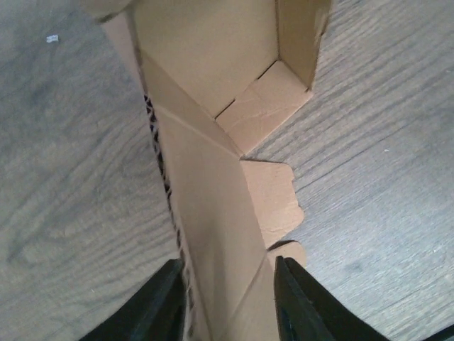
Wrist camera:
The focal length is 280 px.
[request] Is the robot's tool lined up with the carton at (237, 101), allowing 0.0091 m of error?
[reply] no
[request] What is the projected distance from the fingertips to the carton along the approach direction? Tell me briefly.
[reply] Looks like 0.212 m.
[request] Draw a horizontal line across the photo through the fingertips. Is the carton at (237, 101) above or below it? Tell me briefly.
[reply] In the photo, the carton at (237, 101) is above the fingertips.
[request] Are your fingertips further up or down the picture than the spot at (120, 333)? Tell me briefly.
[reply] In the picture, the fingertips appear further up.
